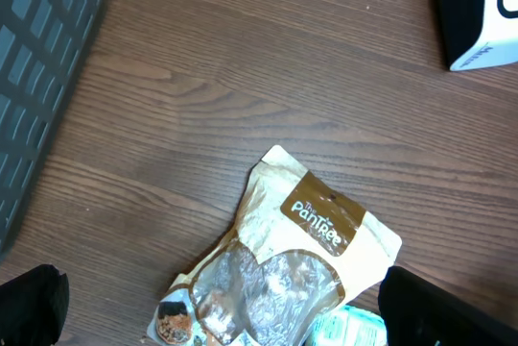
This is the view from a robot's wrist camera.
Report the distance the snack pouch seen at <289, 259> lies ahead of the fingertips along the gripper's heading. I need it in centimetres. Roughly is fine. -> about 15 cm
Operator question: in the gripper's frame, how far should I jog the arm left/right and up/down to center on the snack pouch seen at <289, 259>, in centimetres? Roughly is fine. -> right by 7 cm; down by 12 cm
